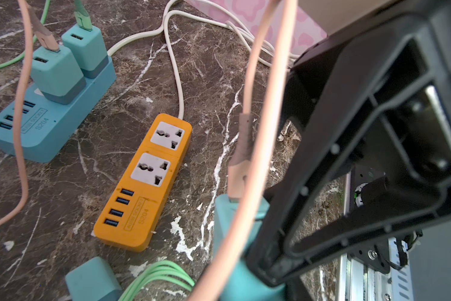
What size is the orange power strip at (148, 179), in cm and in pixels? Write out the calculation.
True span ~ 15.8 cm
Endpoints: (116, 245), (179, 119)
Span in pixels = sqrt((179 - 116)**2 + (245 - 119)**2) = 141 px
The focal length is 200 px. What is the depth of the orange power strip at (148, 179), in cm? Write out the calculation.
Distance from the camera = focal length * true span / span in pixels = 200 * 15.8 / 141 = 22.4 cm
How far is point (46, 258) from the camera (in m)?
0.194
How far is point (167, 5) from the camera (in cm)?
43.8
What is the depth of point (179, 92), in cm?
33.6
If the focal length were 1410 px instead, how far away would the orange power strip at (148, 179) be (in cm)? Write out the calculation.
Distance from the camera = focal length * true span / span in pixels = 1410 * 15.8 / 141 = 158.0 cm
